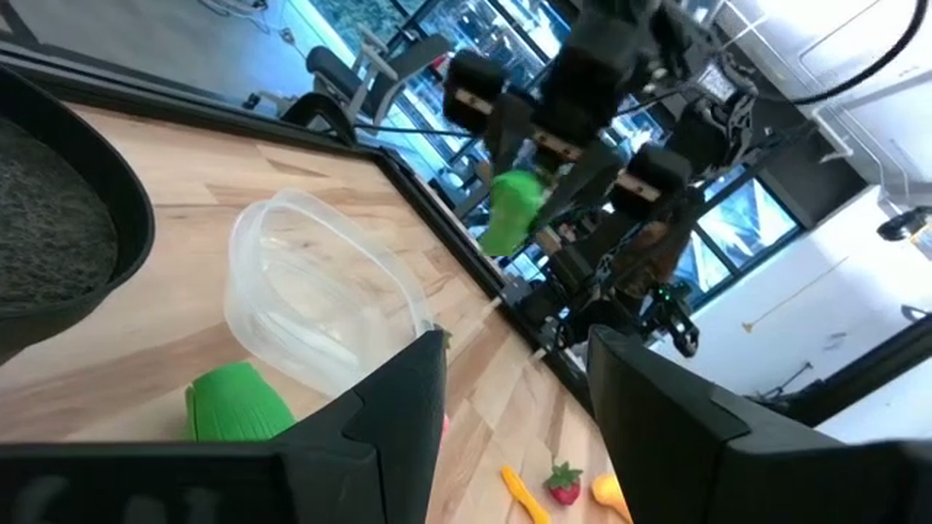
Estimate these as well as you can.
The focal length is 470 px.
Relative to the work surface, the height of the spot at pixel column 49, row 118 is 9.4 centimeters.
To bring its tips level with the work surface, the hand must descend 18.9 centimeters.
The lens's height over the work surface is 22.4 centimeters.
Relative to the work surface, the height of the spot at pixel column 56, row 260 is 8.5 centimeters.
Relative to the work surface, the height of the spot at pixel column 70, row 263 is 8.5 centimeters.
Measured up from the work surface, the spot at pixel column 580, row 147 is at 24.1 centimeters.
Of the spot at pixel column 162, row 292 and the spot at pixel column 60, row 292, the spot at pixel column 162, row 292 is lower.
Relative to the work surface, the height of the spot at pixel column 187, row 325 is 0.0 centimeters.
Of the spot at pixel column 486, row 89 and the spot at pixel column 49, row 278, the spot at pixel column 486, row 89 is higher.
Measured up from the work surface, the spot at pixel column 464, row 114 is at 19.2 centimeters.
